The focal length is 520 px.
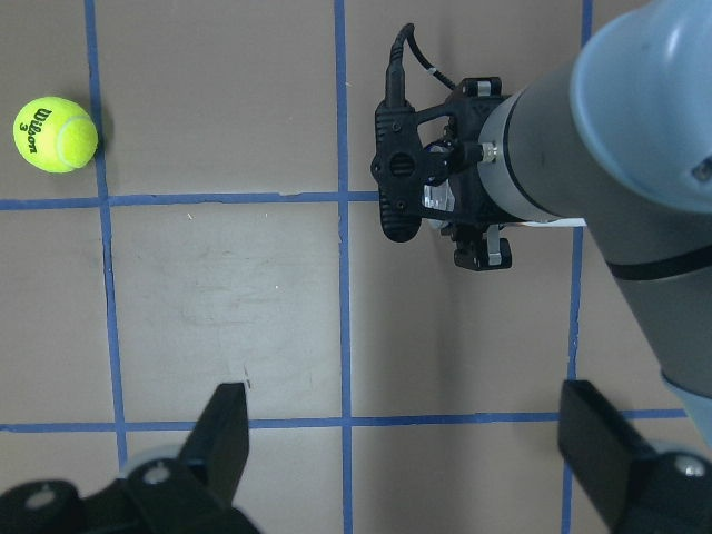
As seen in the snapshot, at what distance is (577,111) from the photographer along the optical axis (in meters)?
0.177

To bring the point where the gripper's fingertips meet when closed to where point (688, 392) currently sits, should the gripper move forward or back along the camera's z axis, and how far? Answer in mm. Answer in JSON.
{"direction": "forward", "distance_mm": 40}

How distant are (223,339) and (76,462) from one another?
21.0cm

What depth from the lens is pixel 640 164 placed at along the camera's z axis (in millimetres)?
163

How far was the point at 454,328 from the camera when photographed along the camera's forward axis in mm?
542

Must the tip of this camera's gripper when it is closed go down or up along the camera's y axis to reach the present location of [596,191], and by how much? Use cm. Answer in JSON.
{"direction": "up", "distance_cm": 6.5}

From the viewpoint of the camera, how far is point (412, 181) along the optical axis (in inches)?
12.05

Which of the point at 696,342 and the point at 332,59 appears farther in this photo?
the point at 332,59

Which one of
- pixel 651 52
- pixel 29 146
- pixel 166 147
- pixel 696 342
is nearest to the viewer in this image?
pixel 651 52

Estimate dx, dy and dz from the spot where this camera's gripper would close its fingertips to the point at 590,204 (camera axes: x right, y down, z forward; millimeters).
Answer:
(72, -61, 33)

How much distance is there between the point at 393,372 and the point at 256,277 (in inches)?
6.82

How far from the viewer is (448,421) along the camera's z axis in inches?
21.90

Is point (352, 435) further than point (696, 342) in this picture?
Yes

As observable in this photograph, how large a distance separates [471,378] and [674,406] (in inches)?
8.78

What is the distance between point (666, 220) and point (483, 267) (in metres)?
0.208

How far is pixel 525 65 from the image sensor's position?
0.508m

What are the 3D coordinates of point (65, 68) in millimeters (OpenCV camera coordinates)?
(-290, -190, 500)

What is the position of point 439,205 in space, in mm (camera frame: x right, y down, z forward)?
(48, -38, 333)

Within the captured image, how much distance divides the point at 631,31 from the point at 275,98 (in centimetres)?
39.6

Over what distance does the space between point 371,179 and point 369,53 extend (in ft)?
0.395

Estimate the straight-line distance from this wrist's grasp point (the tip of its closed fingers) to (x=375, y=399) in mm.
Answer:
406

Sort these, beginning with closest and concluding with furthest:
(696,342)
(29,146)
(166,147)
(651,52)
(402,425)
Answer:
(651,52)
(696,342)
(29,146)
(166,147)
(402,425)

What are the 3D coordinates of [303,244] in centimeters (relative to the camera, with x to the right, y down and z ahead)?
(-6.3, -2.1, 52.8)

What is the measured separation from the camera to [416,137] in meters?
0.307

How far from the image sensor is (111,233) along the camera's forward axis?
0.523 m

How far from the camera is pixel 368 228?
52.7 cm
